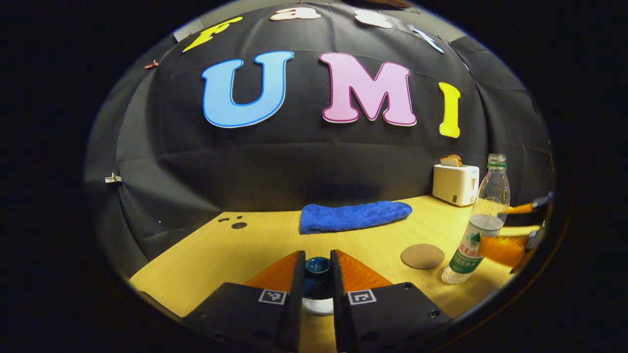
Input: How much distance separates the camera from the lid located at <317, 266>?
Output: about 11.9 cm
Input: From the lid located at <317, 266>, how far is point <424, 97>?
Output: about 67.1 cm
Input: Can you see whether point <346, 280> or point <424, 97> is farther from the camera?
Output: point <424, 97>
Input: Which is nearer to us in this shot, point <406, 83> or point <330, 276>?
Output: point <330, 276>
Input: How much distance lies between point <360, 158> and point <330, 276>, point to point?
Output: about 42.4 cm
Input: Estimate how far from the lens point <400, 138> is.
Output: about 45.2 cm
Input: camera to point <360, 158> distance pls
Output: about 47.2 cm
